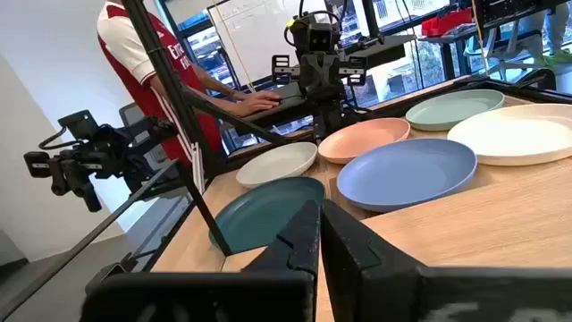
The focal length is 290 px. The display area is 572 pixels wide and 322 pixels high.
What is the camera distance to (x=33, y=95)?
2.443m

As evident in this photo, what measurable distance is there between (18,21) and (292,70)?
3.014 m

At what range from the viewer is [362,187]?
0.467m

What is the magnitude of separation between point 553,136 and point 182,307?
21.90 inches

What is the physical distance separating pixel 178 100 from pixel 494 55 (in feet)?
10.922

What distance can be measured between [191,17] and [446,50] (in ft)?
8.946

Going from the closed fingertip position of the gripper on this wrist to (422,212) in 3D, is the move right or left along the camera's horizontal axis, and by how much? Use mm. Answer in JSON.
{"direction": "right", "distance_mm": 129}

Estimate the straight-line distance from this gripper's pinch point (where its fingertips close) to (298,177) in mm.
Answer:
422

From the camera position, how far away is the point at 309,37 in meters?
0.578

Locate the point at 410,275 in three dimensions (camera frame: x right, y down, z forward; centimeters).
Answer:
(1.6, 1.5, 3.9)

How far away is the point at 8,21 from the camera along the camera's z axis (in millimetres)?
2324

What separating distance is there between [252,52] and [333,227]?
3.332 metres

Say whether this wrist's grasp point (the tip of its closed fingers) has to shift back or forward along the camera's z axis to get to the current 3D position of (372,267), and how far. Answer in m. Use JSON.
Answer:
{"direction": "back", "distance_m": 0.050}

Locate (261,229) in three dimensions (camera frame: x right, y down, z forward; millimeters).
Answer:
(-48, 109, 463)

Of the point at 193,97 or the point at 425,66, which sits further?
the point at 425,66

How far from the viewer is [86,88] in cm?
272.6

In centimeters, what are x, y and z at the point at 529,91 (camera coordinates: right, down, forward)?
(46.4, -13.5, 55.9)

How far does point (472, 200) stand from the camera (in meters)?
0.298

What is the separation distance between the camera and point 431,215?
30.2 cm

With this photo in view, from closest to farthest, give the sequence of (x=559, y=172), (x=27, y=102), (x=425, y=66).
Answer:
(x=559, y=172)
(x=27, y=102)
(x=425, y=66)

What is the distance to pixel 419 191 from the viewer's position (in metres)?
0.404

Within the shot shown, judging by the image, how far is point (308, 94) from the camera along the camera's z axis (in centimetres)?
72.0

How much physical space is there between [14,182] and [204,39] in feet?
7.738

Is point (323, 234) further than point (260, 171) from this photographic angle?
No

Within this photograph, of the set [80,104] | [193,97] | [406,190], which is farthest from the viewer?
[80,104]

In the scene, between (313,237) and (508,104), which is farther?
(508,104)

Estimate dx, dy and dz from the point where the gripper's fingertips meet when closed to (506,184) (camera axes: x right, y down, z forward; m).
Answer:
(0.215, 0.007, 0.193)
